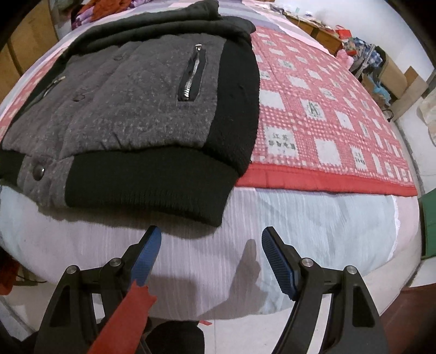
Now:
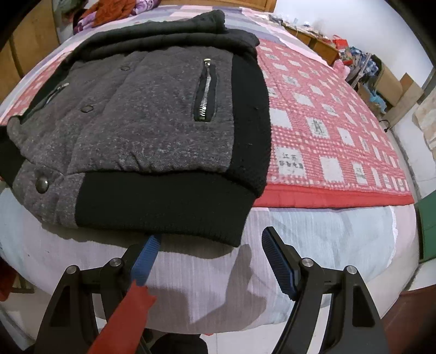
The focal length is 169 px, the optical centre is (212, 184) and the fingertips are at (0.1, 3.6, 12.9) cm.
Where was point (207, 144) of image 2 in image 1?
[184, 120]
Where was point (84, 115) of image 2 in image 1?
[75, 103]
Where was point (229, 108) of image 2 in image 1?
[213, 88]
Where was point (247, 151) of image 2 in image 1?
[227, 126]
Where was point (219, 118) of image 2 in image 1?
[203, 97]
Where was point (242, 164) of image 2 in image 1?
[220, 139]
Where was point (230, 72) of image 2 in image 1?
[219, 55]
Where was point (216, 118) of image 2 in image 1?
[199, 97]
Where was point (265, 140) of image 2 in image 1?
[249, 116]
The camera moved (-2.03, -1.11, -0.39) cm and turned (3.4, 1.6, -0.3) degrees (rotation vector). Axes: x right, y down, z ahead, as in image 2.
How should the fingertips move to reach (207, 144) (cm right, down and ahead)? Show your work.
Same point in image 1: (184, 120)
Lens distortion: small
With the camera's turn undone = (184, 120) rotated by (-3.4, -1.6, 0.3) degrees = (180, 131)
Parallax in x = 180 - 207 = -27 px
Pixels from centre = 180 - 212 = -32 px
Depth = (focal length * move right - pixels from centre * move ahead) / parallax = (169 * (-2.03) - (-32) * (-0.39)) / (-27) = (-343.07 - 12.48) / (-27) = -355.55 / (-27) = 13.2 cm
Right of the camera = (x - centre x) * depth / focal length = (207 - 212) * 13.2 / 169 = -0.4 cm
Down from the camera = (y - centre y) * depth / focal length = (144 - 184) * 13.2 / 169 = -3.1 cm
Offset = (right, down, depth) - fingertips = (-0.4, -3.1, 13.2) - (0.1, 3.6, 12.9) = (-0.5, -6.7, 0.3) cm
Would closing now pinch that exact spot? no
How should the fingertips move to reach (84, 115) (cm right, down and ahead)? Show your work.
Same point in image 1: (75, 103)
Lens distortion: too large to triangulate
Estimated depth: about 14.3 cm
Right of the camera: about -15.3 cm
Down from the camera: about -8.3 cm
Offset = (right, down, depth) - fingertips = (-15.3, -8.3, 14.3) - (0.1, 3.6, 12.9) = (-15.4, -11.9, 1.4) cm
Would closing now pinch that exact spot? no
